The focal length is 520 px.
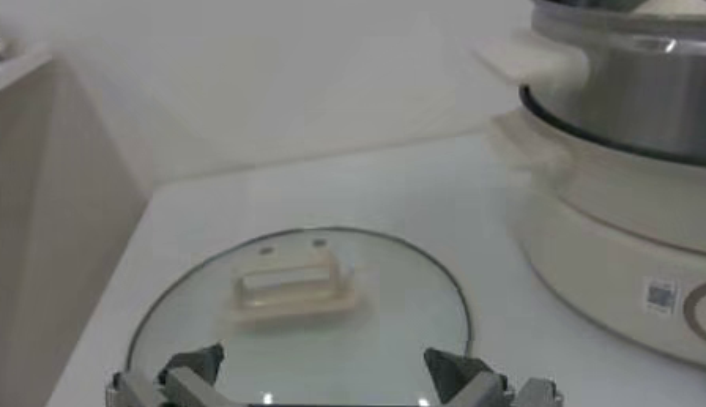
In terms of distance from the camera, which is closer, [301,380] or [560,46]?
[560,46]

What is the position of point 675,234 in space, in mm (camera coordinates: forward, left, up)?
(315, -185, -18)

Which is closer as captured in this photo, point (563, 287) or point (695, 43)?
point (695, 43)

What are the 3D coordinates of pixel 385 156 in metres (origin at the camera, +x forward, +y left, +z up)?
(0.680, -0.040, 0.059)

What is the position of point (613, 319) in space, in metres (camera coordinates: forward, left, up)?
(0.369, -0.179, -0.080)

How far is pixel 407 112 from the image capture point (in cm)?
68.8

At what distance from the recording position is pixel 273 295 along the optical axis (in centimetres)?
40.7

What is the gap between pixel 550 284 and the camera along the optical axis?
42.0 centimetres

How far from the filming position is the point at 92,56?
0.618m

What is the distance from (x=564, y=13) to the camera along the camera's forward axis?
31.9 cm

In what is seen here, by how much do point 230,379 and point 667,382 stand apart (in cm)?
29.7

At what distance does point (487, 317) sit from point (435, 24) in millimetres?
376

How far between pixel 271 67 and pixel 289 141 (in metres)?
0.099

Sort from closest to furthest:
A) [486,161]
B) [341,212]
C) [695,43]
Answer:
[695,43], [341,212], [486,161]

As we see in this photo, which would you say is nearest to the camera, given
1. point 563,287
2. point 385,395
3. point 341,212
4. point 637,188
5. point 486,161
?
point 637,188

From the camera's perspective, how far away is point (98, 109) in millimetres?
650

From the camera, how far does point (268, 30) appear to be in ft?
2.048

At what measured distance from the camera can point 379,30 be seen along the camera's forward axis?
63.6cm

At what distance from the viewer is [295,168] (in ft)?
2.246

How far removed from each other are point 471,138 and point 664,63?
0.414m

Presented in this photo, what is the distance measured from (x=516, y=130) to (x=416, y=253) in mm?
154

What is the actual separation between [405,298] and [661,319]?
7.07 inches

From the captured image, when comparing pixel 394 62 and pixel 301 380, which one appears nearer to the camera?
pixel 301 380
